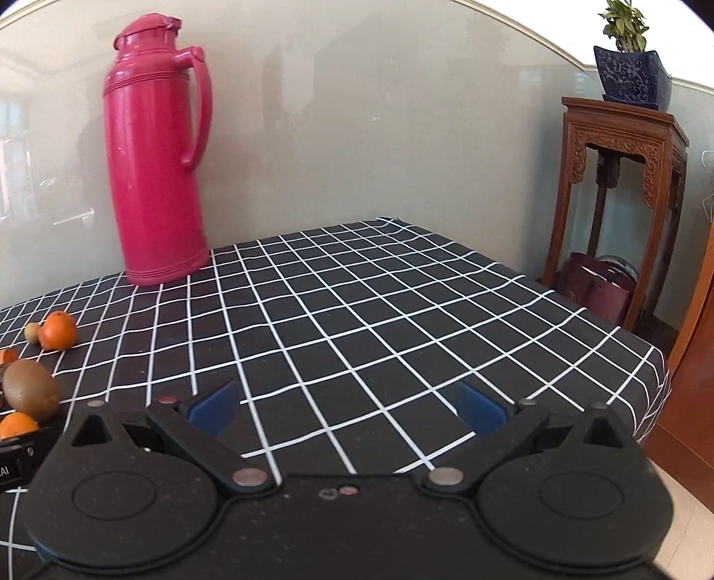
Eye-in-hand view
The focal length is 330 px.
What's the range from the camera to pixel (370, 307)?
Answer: 0.328 metres
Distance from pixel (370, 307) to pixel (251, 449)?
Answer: 0.188 metres
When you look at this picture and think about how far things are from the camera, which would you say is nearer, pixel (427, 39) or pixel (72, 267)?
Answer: Pixel (72, 267)
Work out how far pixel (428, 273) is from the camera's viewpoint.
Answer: 0.399 metres
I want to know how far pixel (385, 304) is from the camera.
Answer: 0.332 metres
